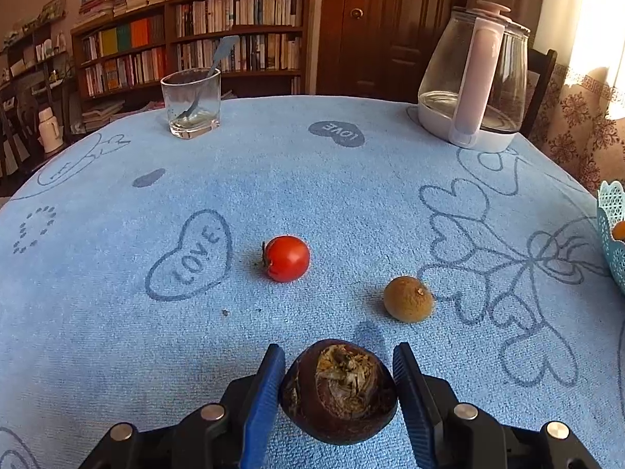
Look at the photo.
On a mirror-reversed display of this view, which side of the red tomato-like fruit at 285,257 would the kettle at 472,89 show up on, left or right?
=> Left.
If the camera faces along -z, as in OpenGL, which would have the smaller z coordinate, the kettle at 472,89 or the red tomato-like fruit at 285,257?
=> The kettle.
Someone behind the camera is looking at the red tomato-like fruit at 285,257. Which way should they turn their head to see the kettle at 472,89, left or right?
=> Right.
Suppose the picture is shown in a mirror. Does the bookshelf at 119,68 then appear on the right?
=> Yes.
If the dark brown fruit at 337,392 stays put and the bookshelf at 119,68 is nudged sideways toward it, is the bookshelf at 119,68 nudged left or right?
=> Right.
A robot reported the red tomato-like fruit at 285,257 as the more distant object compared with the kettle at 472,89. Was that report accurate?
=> No.
